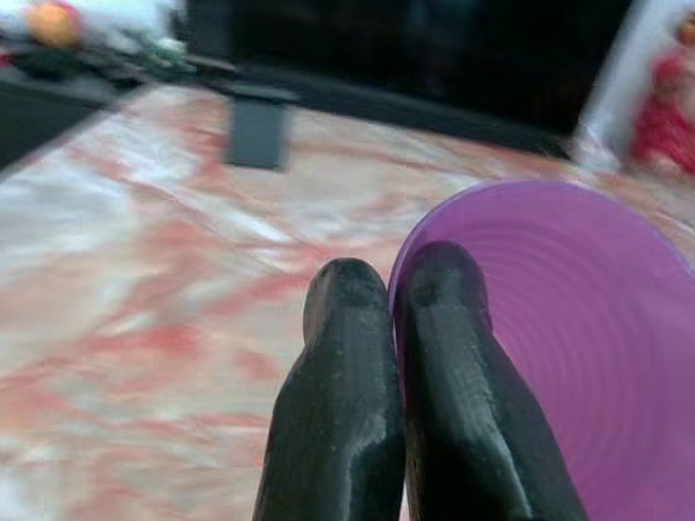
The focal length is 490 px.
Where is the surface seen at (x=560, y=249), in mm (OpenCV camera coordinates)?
(52, -3, 118)

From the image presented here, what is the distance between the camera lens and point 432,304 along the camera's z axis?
78mm

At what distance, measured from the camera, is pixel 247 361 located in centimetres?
29.1

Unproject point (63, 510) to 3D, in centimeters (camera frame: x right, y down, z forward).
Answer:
(-12.0, 10.6, 20.4)

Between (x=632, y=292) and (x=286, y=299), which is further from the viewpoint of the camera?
(x=286, y=299)

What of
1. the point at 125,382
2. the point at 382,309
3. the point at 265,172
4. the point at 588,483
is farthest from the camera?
the point at 265,172

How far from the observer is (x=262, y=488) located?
6.0 centimetres

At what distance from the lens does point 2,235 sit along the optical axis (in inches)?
13.83

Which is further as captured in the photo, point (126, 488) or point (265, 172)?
point (265, 172)

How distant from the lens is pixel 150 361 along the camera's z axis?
27.8 cm

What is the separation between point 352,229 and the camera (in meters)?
0.450

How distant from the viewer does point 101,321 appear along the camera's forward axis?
29.8cm

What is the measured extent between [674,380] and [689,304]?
1.7 centimetres

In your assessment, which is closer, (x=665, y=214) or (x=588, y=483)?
(x=588, y=483)

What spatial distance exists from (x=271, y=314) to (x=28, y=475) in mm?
158

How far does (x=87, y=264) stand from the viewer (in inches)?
13.44

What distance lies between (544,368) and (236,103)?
1.458 ft

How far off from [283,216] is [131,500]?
0.279 metres

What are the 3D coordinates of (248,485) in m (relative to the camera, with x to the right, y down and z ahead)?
(-0.047, 0.106, 0.226)

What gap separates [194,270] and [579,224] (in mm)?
298

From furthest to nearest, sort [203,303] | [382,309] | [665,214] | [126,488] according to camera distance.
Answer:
[665,214] > [203,303] > [126,488] > [382,309]

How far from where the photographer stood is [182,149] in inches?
20.98
